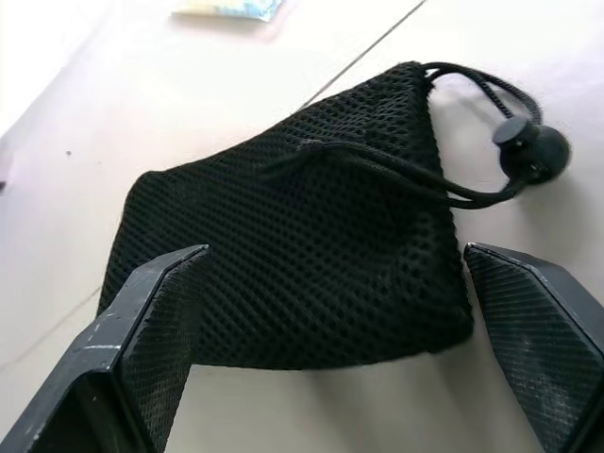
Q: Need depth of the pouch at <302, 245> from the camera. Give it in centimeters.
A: approximately 12.3 centimeters
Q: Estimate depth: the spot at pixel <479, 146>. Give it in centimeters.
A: approximately 11.8 centimeters
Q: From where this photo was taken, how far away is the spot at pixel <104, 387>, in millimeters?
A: approximately 57 millimeters
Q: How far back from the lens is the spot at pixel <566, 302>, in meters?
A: approximately 0.065 meters
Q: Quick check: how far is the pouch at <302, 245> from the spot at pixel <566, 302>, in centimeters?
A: approximately 7.5 centimeters
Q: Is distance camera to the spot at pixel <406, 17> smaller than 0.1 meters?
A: no
